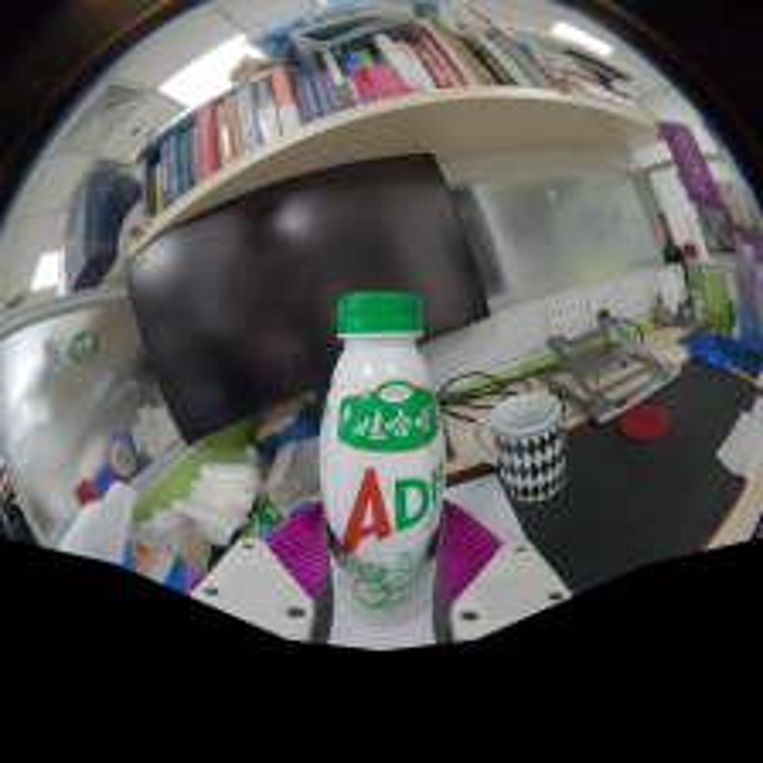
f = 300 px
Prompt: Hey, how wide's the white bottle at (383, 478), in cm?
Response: Looks like 4.5 centimetres.

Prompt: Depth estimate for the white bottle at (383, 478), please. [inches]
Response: 3.9 inches from the camera.

